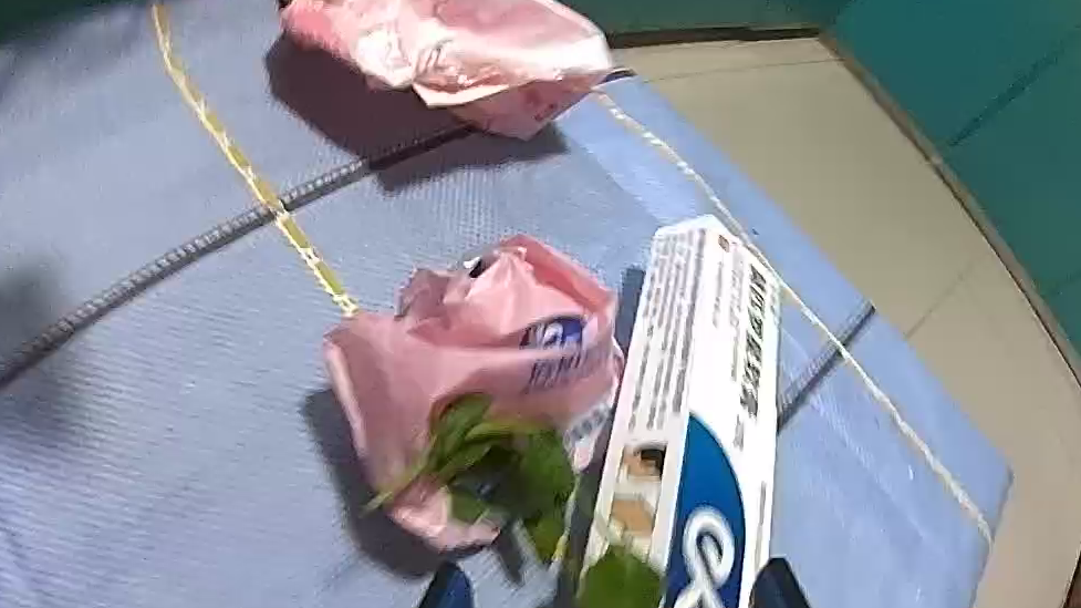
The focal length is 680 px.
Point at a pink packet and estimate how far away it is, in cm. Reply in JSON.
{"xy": [516, 332], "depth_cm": 13.6}
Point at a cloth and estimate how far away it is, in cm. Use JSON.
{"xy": [99, 507], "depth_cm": 12.8}
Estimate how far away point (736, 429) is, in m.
0.188
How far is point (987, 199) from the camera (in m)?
1.395
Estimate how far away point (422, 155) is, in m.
0.214
